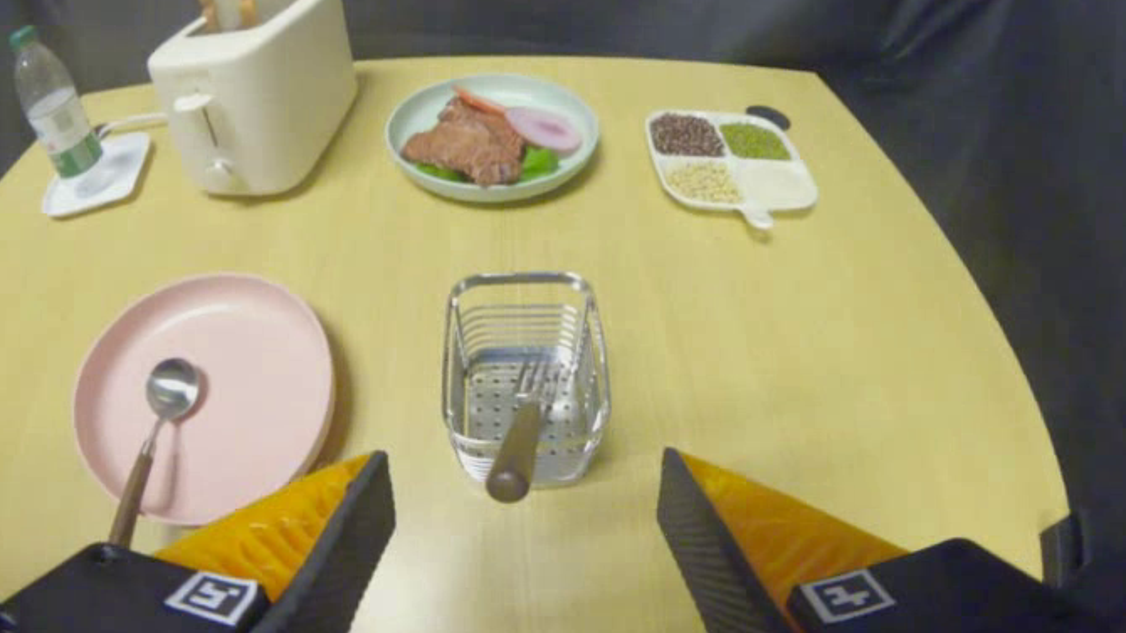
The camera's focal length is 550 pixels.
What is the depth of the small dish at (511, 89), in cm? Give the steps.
Physical size ≈ 21.1 cm
Edges: (385, 138), (597, 138)
Size in pixels = 597 - 385 = 212 px
Depth = focal length · physical size / size in pixels = 550 · 21.1 / 212 = 54.7 cm
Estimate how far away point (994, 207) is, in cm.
64.0
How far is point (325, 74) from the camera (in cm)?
49.8
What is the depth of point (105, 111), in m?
0.616
